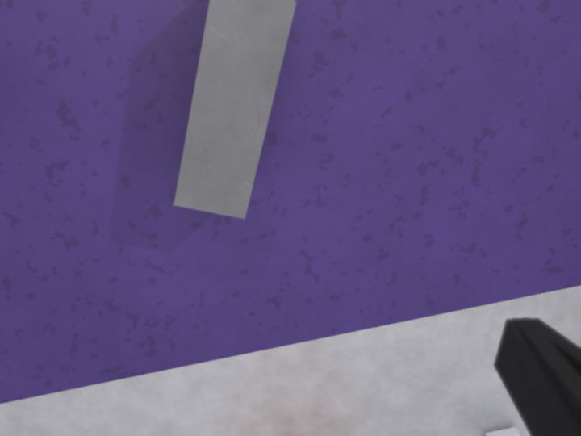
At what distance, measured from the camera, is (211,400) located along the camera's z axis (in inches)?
46.42

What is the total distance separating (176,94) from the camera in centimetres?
28.7

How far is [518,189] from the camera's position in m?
0.33

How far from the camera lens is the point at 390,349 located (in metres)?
1.15

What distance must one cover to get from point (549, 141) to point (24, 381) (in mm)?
371

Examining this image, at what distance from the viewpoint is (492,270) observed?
350 mm

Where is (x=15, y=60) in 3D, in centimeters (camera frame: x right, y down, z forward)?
(-14.1, -8.1, 27.4)

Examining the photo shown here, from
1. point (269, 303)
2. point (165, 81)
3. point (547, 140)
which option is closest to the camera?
point (165, 81)

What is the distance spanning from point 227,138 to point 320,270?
0.12 metres

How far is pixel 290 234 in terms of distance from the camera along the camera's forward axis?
12.92 inches

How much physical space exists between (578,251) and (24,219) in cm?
34.7

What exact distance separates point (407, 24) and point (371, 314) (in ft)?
0.60

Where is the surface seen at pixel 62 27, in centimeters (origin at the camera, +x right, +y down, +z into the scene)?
(-11.5, -9.6, 26.9)

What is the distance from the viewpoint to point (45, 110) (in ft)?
0.94

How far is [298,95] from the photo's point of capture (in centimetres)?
29.2

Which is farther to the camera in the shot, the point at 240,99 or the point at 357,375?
the point at 357,375

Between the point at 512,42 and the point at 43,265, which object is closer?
the point at 512,42
